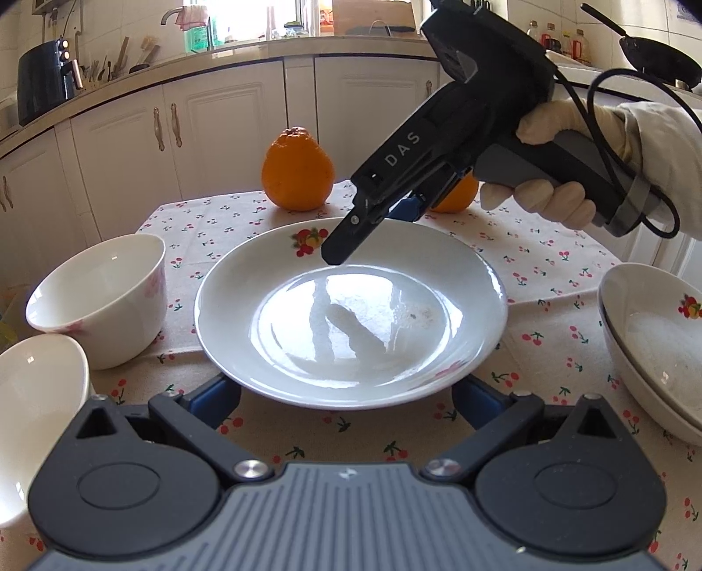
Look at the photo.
Question: Give the depth of the plate at <461, 286> relative to the camera.
Answer: approx. 7.8 inches

Question: Which of pixel <118, 321> and pixel <500, 406> is at the front, depth-wise?
Answer: pixel <500, 406>

Question: what is distance of pixel <465, 392> to the camera
Answer: approx. 4.7 inches

Question: Tell me the distance from the viewpoint to pixel <377, 124>.
Answer: approx. 35.3 inches

